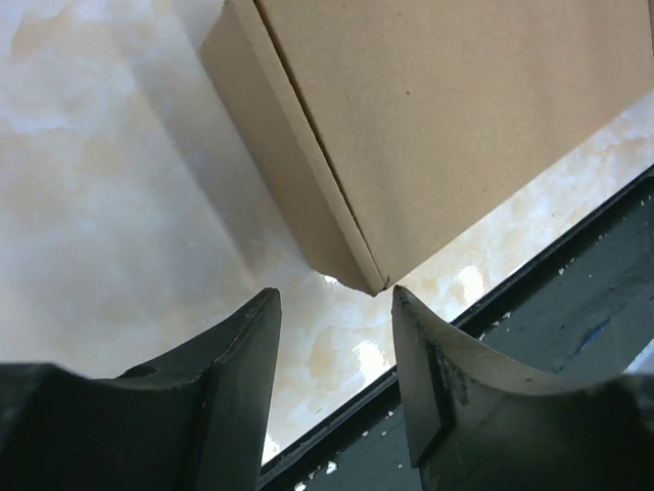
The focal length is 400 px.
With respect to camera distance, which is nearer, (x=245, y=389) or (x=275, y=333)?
(x=245, y=389)

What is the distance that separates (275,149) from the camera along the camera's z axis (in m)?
0.127

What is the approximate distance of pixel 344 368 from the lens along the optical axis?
0.619ft

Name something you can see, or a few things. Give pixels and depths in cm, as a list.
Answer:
- box (439,123): 12.2 cm

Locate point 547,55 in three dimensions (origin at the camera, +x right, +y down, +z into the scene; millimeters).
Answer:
(77, -69, 142)

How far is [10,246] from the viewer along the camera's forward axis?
122 millimetres

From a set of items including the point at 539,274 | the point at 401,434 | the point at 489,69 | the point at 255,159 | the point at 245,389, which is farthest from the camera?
the point at 539,274

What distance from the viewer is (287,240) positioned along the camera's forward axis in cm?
16.5

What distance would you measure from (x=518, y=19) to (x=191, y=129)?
0.118 m

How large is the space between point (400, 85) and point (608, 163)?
0.230 meters

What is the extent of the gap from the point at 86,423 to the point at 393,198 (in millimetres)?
95

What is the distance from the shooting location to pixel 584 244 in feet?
0.877

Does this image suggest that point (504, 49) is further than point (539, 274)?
No

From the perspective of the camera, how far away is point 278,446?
0.177 m

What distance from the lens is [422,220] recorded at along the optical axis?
12.4 centimetres

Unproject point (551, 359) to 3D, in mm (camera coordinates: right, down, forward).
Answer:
(144, 75, 261)

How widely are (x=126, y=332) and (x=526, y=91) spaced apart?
16.5 cm

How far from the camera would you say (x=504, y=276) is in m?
0.234
